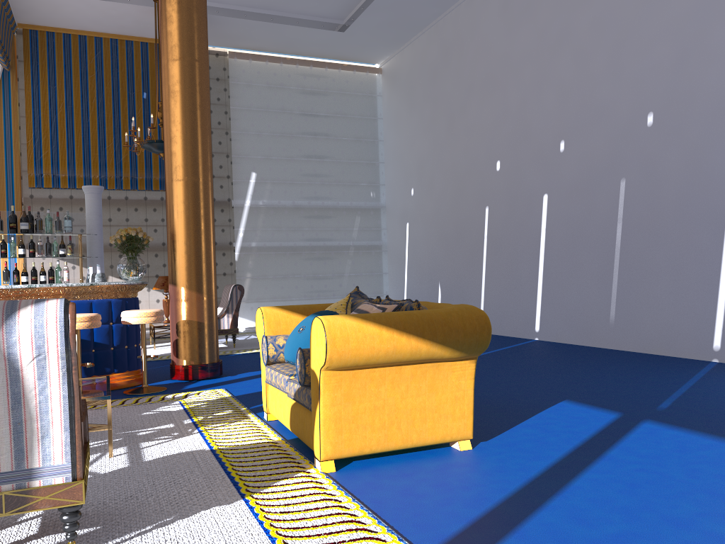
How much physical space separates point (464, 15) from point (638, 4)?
160 inches

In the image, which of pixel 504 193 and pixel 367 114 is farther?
pixel 367 114

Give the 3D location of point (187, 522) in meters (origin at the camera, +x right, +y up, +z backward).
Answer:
(-0.80, -1.04, -2.67)

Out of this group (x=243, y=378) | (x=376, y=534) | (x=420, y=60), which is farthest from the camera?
(x=420, y=60)

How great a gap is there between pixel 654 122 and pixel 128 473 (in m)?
6.68

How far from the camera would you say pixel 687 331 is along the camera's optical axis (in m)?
7.00

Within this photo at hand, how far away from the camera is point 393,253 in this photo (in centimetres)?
1400

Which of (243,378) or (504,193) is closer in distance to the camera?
(243,378)

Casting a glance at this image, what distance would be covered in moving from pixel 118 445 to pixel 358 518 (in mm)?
2067

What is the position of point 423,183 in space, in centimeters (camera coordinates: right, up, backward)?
(94, 192, -1260)

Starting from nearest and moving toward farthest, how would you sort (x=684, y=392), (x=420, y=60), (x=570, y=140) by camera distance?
(x=684, y=392) < (x=570, y=140) < (x=420, y=60)

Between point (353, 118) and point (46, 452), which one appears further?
point (353, 118)

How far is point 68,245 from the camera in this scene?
276 inches

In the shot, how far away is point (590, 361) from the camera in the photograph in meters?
7.02

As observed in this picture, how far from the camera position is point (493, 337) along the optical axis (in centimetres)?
1001

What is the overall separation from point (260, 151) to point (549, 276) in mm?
6872

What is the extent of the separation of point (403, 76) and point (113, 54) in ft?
18.8

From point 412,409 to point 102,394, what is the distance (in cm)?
181

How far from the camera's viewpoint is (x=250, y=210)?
42.8ft

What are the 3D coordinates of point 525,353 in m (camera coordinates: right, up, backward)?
(1.88, -0.94, -7.88)

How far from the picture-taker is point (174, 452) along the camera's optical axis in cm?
378

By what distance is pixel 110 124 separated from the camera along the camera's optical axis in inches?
472

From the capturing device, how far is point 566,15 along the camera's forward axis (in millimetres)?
8620
